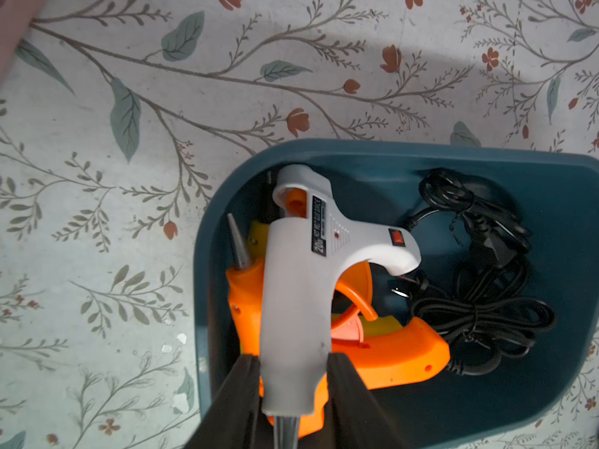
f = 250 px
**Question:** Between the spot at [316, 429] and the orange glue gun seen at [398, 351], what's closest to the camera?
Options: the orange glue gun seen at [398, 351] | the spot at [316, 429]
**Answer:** the spot at [316, 429]

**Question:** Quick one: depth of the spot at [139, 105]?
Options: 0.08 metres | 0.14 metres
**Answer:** 0.14 metres

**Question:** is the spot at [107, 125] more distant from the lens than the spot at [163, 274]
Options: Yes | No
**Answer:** No

